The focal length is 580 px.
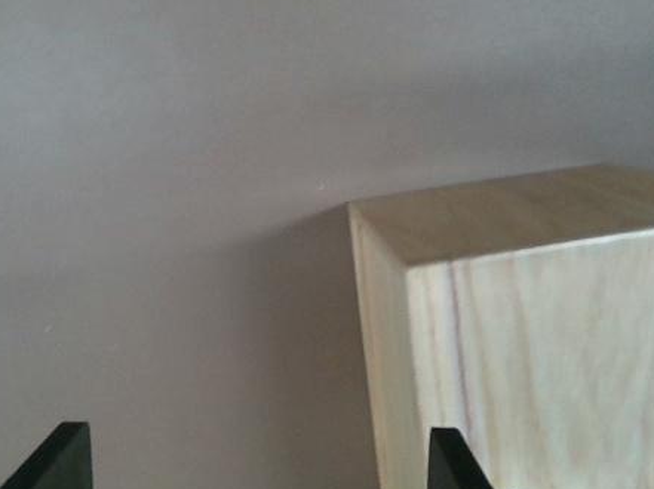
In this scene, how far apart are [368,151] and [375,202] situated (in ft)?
0.161

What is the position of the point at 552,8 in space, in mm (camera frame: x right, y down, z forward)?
(204, -215, 530)

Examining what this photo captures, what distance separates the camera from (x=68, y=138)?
50.4cm

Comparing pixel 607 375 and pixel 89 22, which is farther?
pixel 89 22

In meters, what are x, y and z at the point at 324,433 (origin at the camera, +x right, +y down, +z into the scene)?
(-0.004, 0.202, 0.615)

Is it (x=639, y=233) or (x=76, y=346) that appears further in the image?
(x=76, y=346)

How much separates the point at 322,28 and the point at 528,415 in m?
0.356

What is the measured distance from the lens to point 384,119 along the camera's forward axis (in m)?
0.536

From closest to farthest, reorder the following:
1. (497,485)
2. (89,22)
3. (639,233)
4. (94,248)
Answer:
1. (639,233)
2. (497,485)
3. (89,22)
4. (94,248)

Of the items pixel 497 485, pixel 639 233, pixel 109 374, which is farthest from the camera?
pixel 109 374

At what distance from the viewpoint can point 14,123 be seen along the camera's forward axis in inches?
19.48

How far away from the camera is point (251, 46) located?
0.504 m

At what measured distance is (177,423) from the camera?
591 mm

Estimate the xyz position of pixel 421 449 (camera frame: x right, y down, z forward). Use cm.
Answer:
(6.4, 13.9, 39.3)

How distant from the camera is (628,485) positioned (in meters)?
0.417

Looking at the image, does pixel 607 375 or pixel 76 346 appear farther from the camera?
pixel 76 346

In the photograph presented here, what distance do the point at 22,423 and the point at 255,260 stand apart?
0.967 feet

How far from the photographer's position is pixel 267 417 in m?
0.602

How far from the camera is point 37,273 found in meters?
0.532

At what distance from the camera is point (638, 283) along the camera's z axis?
37.5cm

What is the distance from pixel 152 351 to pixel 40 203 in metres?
0.178

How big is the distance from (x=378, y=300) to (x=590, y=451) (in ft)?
0.604

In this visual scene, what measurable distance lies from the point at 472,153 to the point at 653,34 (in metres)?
0.198
